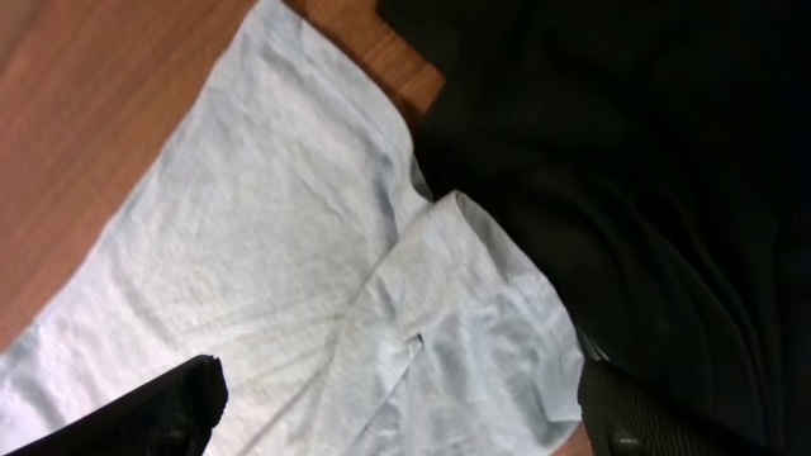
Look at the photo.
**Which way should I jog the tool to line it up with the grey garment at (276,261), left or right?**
My answer: left.

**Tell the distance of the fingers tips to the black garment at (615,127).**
The fingertips are 15.7 centimeters from the black garment at (615,127).

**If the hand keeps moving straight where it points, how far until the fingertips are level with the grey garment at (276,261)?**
15.2 centimeters or so.

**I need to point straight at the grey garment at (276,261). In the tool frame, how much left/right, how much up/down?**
To line the gripper up with the grey garment at (276,261) in its own frame, it should move 7.9 centimeters left and 5.5 centimeters down.

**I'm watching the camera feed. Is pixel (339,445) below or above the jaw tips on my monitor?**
In the frame, pixel (339,445) is below the jaw tips.

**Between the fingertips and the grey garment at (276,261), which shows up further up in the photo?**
The grey garment at (276,261) is further up in the photo.

